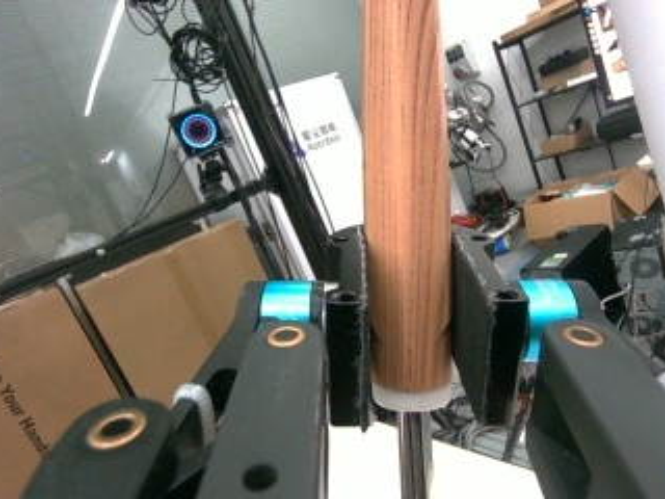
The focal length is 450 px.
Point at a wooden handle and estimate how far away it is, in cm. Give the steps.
Position in the image: (404, 98)
Opposite edges: (367, 197), (448, 194)
Apparent size = sqrt((448 - 367)^2 + (197 - 194)^2) = 81 px
Actual size: about 1.7 cm
Distance from the camera = focal length * actual size / apparent size = 450 * 1.7 / 81 = 9.4 cm
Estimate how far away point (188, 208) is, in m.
1.353
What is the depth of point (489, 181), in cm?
341.9
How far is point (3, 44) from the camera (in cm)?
227.8
